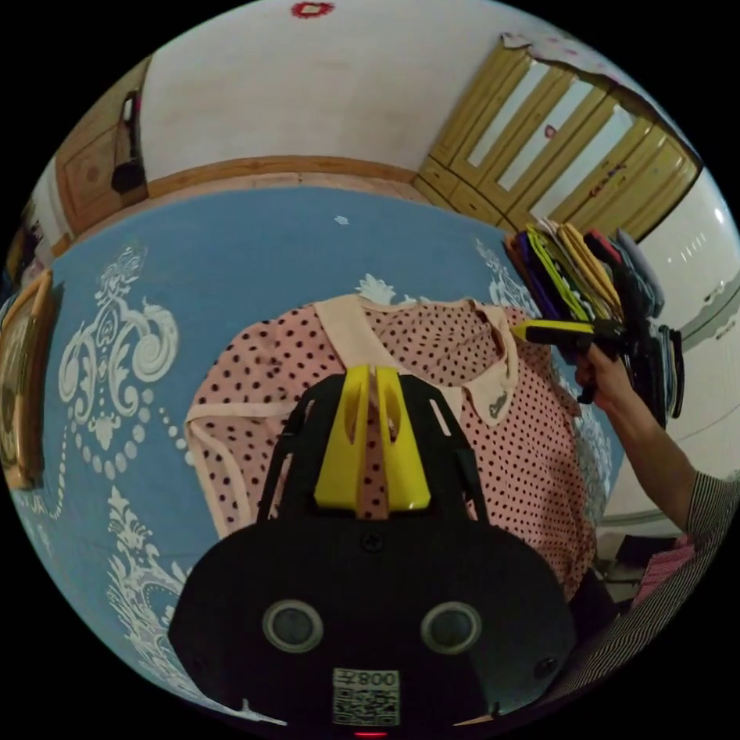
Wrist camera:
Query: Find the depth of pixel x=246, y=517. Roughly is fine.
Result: ~7 inches
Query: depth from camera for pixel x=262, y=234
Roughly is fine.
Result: ~12 inches
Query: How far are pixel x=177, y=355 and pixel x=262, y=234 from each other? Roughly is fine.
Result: ~10 inches
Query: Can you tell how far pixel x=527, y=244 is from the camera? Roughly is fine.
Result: ~20 inches
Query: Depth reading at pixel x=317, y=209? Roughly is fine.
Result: ~15 inches
